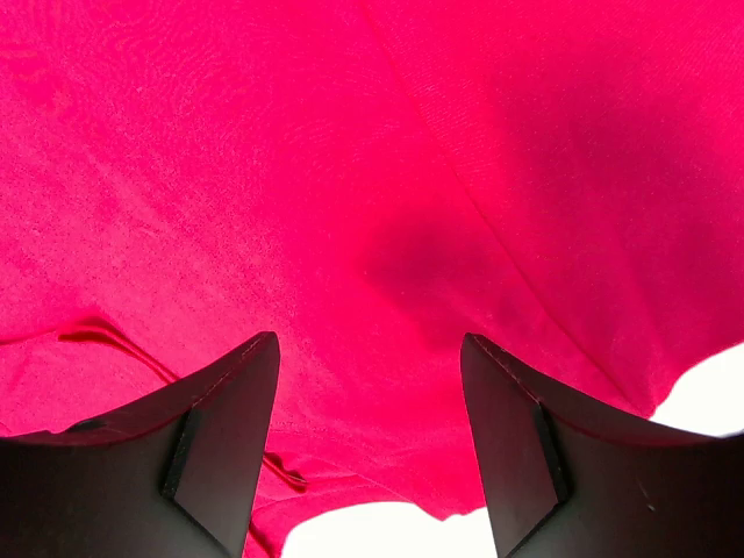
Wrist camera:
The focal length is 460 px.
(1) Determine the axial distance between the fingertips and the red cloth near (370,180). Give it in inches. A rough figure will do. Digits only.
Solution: 2
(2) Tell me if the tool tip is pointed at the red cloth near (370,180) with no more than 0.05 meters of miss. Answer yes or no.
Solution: Yes
